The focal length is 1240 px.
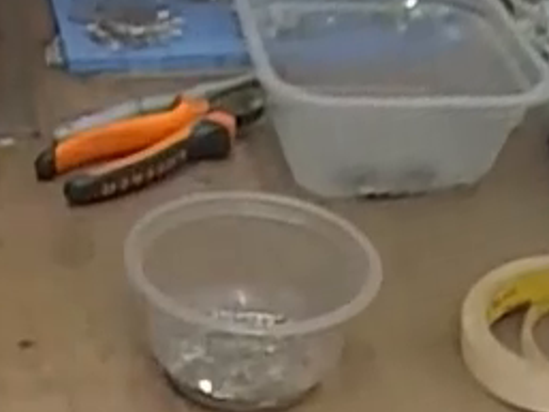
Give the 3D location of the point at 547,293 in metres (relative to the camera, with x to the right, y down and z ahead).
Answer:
(0.140, 0.045, 0.631)

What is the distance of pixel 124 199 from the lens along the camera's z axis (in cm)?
70.1

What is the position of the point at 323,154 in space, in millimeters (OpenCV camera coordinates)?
(28, -30, 717)

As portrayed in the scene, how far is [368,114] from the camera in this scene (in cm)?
68.5

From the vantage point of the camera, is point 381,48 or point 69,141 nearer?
point 69,141

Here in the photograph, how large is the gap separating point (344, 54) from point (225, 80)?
0.11 meters

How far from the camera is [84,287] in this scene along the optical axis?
63.0 cm

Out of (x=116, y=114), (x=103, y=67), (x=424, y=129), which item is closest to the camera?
(x=424, y=129)

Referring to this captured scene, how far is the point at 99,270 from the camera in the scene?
62.9 cm

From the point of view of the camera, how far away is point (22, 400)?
1.858 feet

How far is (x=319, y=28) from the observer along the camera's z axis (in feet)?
2.77

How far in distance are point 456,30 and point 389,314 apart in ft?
1.04

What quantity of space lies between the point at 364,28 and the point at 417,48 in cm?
4.9

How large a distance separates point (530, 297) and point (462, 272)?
0.122ft

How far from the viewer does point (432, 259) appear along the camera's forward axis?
0.65m

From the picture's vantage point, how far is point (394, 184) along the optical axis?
73.2cm

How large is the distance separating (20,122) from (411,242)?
0.847ft

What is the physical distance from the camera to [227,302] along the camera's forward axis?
60.0 centimetres

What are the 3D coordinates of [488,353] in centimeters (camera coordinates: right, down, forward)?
(10.3, 7.1, 59.3)

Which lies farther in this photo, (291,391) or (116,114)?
(116,114)

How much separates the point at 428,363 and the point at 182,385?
124 millimetres

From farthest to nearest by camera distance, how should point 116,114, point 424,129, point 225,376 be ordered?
point 116,114 → point 424,129 → point 225,376
